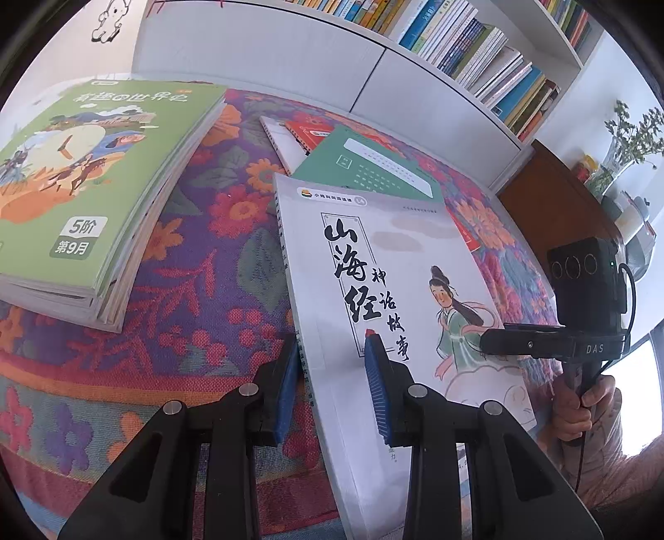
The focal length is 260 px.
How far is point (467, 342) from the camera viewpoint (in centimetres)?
16.1

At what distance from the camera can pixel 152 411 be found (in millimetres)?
73

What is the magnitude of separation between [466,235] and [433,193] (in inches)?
2.61

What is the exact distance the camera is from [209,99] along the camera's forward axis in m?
0.144

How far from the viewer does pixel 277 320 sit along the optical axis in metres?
0.124

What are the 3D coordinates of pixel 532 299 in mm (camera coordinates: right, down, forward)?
(305, 33, 293)

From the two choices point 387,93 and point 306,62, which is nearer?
point 306,62

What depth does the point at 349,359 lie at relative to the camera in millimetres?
121

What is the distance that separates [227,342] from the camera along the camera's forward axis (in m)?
0.106

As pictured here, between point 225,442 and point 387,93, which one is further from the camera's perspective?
point 387,93

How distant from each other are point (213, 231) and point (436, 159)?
542 millimetres

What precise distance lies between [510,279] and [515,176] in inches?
20.68

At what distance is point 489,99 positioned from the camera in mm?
443

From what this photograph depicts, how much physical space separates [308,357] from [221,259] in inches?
2.73

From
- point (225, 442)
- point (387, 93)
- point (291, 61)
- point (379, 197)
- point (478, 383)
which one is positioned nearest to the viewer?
point (225, 442)

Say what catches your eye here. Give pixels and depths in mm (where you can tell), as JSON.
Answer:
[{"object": "green-covered book", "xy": [96, 166]}, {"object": "white storybook", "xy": [399, 266], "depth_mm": 168}, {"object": "floral-cloth desk", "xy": [216, 291], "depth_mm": 118}, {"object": "white bookshelf", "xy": [512, 28]}]

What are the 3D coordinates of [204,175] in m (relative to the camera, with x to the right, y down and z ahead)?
(-0.091, -0.074, 0.159)

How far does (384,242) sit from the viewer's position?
173mm
